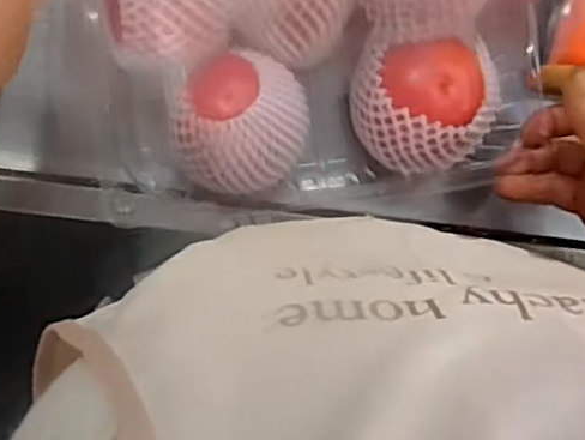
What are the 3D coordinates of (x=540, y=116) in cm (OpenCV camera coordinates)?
(15.1, -6.3, 46.6)

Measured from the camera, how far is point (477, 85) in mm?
446

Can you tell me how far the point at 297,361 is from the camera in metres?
0.225

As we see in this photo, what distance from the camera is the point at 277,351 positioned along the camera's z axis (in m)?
0.228

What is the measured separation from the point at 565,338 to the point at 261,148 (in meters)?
0.234

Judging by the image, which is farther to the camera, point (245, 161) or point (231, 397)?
point (245, 161)

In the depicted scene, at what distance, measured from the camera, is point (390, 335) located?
234 mm

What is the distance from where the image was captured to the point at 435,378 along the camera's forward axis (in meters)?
0.219

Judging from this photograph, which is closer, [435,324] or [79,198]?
[435,324]

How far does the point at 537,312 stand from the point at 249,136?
0.221 m

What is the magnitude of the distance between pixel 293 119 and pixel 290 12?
61 millimetres

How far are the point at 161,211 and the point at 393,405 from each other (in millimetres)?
261

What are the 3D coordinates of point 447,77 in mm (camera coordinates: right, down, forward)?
(91, -84, 447)

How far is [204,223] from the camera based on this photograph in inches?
18.41

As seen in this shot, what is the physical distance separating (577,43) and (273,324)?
0.325m

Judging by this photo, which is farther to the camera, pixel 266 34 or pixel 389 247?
pixel 266 34

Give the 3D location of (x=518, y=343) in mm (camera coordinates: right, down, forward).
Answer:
(67, 36, 232)

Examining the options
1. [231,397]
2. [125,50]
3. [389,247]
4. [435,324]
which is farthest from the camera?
[125,50]

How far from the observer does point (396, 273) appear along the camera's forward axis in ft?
0.905

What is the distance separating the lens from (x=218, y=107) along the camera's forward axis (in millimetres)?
427

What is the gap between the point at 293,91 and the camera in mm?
447

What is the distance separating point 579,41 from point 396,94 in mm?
127

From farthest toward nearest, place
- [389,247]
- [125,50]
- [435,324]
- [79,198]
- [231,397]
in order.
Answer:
[79,198]
[125,50]
[389,247]
[435,324]
[231,397]
